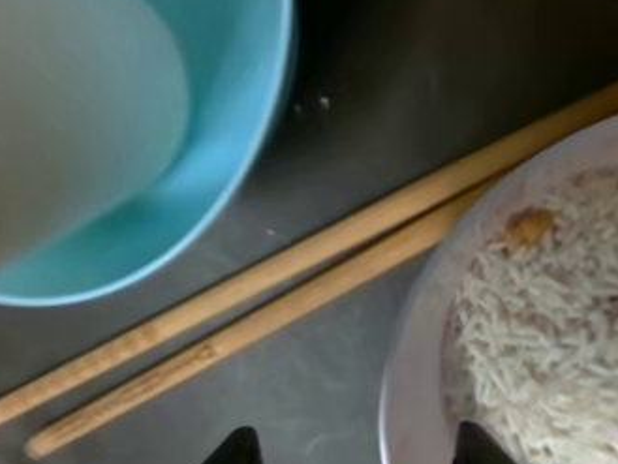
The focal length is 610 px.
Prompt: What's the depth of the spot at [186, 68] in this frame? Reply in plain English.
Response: It's about 15.2cm away.

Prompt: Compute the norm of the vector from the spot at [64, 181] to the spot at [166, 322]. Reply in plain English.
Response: ~8.0cm

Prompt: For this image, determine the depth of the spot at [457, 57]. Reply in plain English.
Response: Its depth is about 14.3cm.

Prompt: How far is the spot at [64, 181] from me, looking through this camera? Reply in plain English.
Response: 10.0cm.

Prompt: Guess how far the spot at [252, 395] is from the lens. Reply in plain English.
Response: 17.2cm.

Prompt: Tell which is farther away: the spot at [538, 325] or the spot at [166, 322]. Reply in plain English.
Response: The spot at [166, 322] is the more distant one.

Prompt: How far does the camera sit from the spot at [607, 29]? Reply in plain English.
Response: The depth is 13.4cm.

